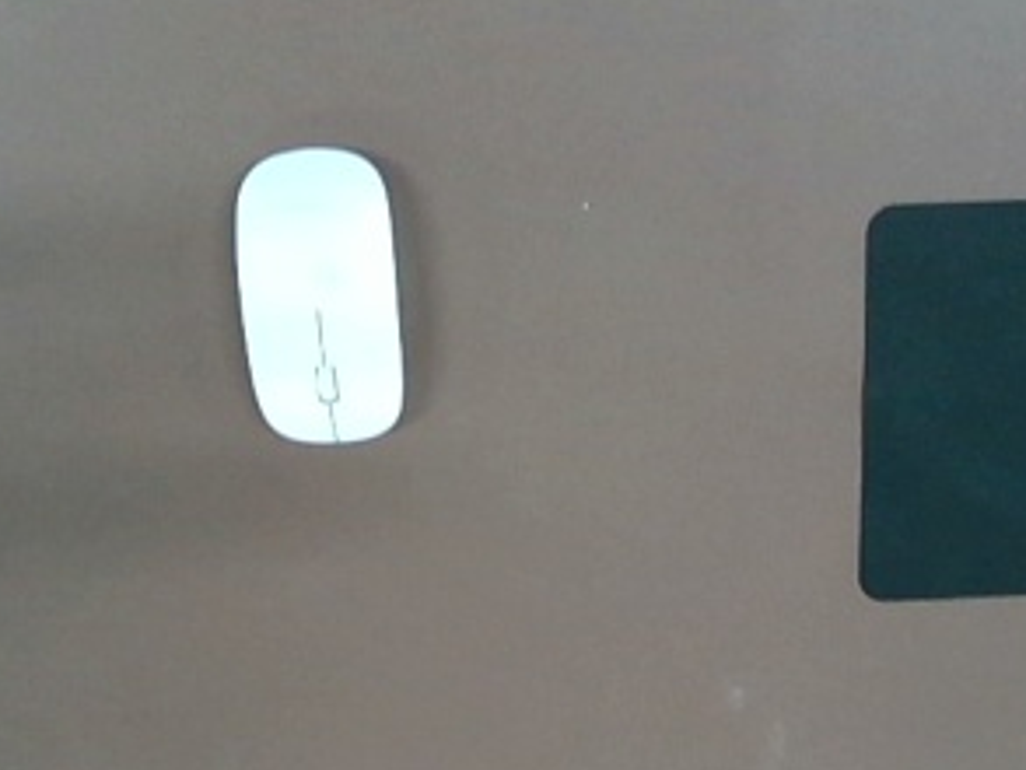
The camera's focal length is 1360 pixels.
(1) Could a parallel gripper set to 44 millimetres close around the mouse?
Solution: no
(2) How long is the mouse please in millimeters? Just the number.
Solution: 113
